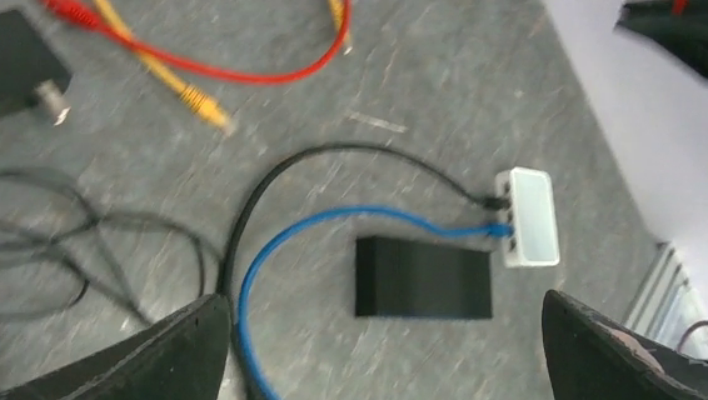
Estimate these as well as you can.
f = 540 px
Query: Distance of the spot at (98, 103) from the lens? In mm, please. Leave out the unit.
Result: 357
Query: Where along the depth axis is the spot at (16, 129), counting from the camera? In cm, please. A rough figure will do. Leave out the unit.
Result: 33
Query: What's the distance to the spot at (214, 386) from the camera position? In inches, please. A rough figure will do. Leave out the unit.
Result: 5
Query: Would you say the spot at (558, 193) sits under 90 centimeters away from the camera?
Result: Yes
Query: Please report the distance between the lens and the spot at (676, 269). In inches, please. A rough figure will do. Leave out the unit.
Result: 32
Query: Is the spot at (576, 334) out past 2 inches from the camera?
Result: Yes
